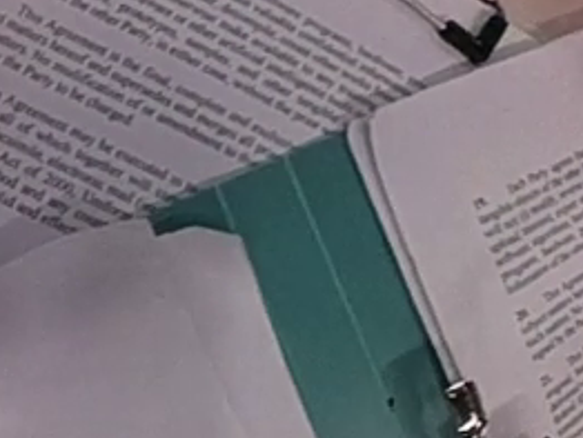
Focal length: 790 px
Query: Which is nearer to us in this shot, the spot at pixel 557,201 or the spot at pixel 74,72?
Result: The spot at pixel 74,72 is nearer.
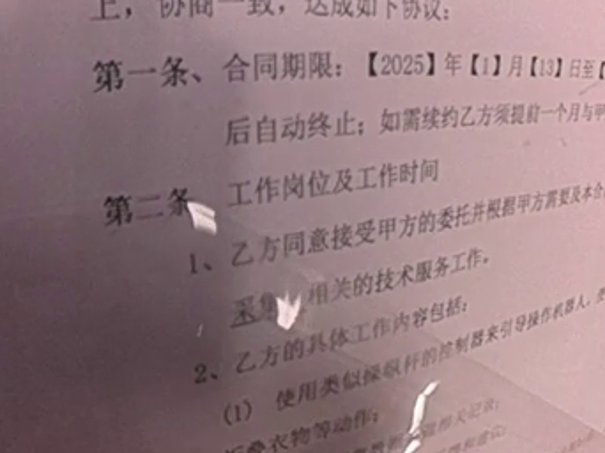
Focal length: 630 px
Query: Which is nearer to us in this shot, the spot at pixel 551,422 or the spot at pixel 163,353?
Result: The spot at pixel 163,353 is nearer.
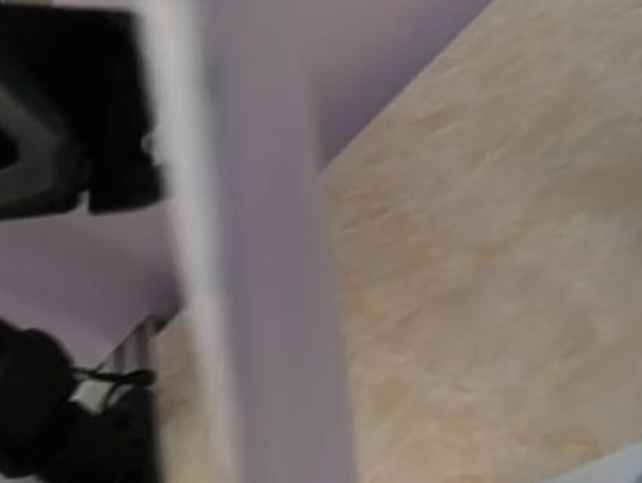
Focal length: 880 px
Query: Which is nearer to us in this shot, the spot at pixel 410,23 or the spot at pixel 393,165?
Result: The spot at pixel 393,165 is nearer.
